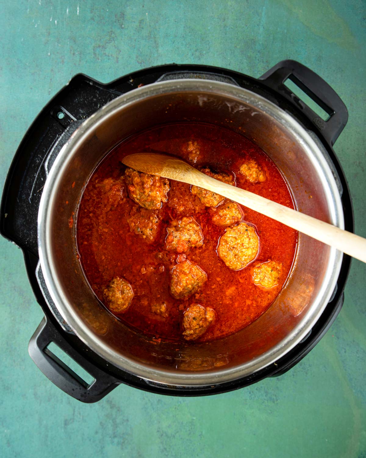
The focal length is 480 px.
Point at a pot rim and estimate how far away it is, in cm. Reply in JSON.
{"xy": [76, 318], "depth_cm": 36.4}
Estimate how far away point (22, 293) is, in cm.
46.8
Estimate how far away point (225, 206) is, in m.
0.423
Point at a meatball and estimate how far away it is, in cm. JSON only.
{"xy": [238, 246], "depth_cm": 41.7}
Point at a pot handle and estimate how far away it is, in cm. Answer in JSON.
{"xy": [63, 370], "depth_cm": 38.7}
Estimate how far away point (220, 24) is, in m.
0.468
